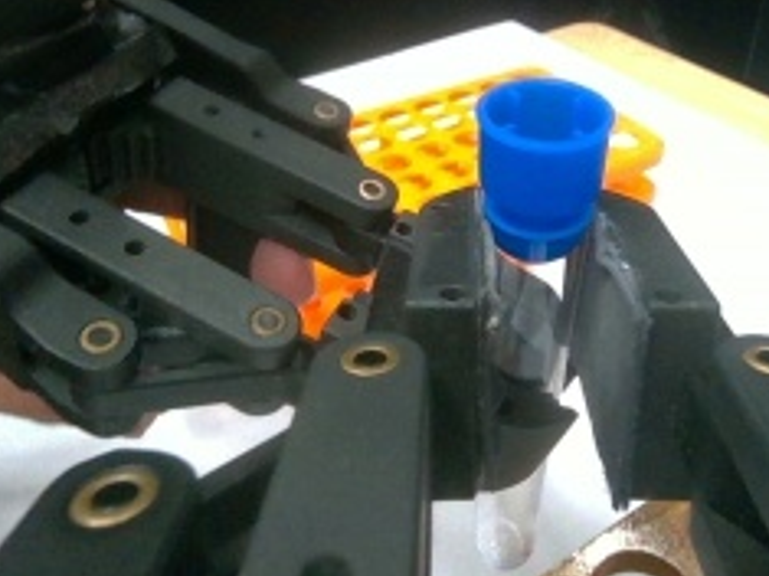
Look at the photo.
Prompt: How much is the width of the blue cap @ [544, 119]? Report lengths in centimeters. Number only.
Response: 1.3

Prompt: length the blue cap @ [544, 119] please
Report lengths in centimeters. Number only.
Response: 2.0

